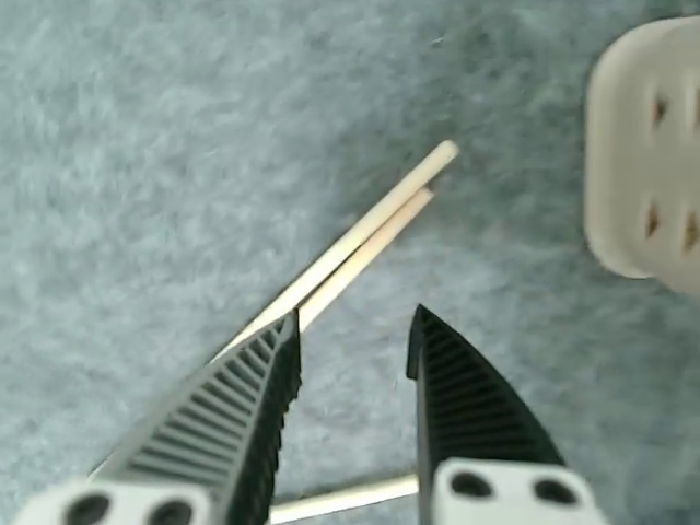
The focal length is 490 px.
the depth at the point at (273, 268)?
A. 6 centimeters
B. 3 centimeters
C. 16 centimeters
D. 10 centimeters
C. 16 centimeters
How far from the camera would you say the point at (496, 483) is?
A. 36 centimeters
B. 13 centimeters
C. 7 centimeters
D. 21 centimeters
C. 7 centimeters
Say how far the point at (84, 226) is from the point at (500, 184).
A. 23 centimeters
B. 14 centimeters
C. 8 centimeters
B. 14 centimeters
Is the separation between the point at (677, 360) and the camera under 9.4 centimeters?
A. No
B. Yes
A. No
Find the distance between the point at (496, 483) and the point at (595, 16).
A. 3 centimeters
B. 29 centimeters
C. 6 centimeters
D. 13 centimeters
D. 13 centimeters
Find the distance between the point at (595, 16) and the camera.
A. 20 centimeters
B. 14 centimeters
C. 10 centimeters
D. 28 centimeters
B. 14 centimeters
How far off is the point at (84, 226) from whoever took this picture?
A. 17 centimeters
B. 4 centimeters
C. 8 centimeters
A. 17 centimeters
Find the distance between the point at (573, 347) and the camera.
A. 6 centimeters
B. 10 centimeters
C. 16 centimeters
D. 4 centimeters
C. 16 centimeters
